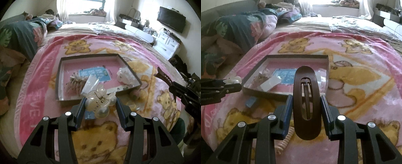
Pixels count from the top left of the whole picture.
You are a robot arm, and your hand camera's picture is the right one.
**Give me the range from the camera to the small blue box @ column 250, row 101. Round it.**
It's 0.28 metres away.

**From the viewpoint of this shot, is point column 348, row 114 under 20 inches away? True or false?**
true

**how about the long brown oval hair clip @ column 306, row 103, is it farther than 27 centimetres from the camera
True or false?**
false

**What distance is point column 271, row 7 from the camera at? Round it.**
1.67 metres from the camera.

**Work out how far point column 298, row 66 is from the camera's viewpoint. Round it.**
It's about 0.43 metres away.

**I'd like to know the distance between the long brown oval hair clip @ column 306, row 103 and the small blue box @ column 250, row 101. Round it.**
I get 0.23 metres.

